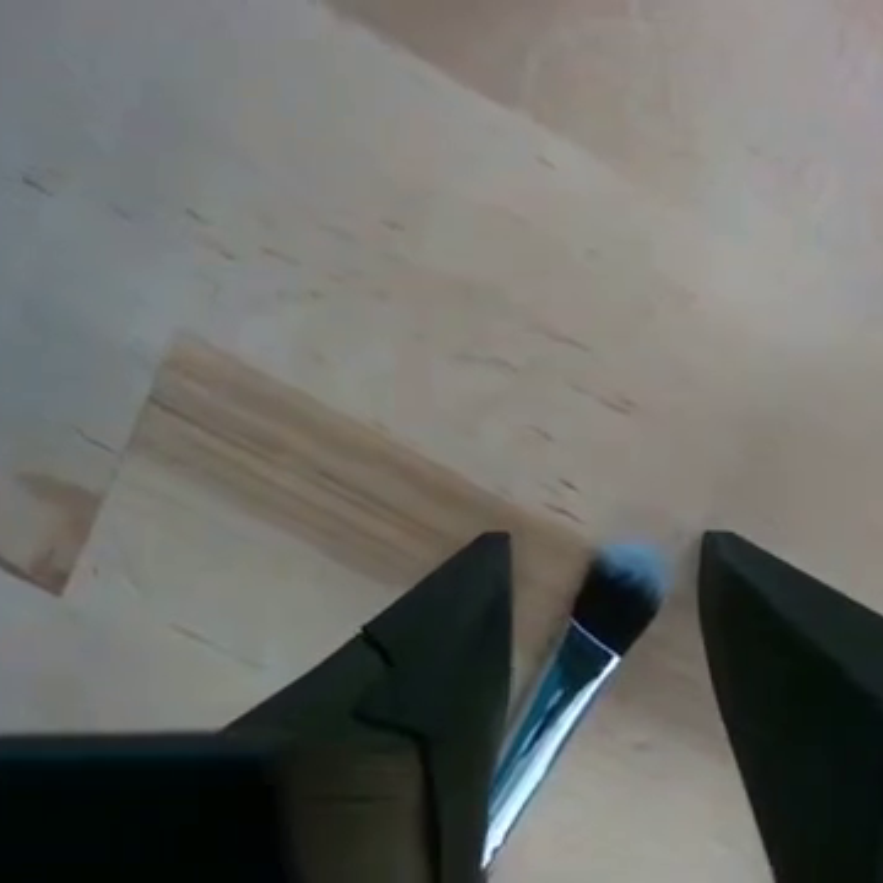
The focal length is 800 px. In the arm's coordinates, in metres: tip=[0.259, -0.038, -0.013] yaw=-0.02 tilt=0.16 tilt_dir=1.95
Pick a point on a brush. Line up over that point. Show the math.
Brush: at (582, 643)
Where the gripper would land: (624, 567)
Error right in the image: about -0.006 m
Error up in the image: about -0.011 m
Image right, in the arm's axes = (cos(yaw), sin(yaw)) = (cos(-0.02), sin(-0.02)) = (1.000, -0.020)
Image up, in the arm's axes = (-sin(yaw), cos(yaw)) = (0.020, 1.000)
Move = error right * image right + error up * image up = -0.006 * (1.000, -0.020) + (-0.011) * (0.020, 1.000) = (-0.006, -0.011) m
Goal = tip + move = (0.259, -0.038) + (-0.006, -0.011) = (0.253, -0.049) m
Distance to move = sqrt((-0.006)^2 + (-0.011)^2) = 0.013 m
Lined up before the move (within 0.02 m)? 0.013 < 0.02, so yes
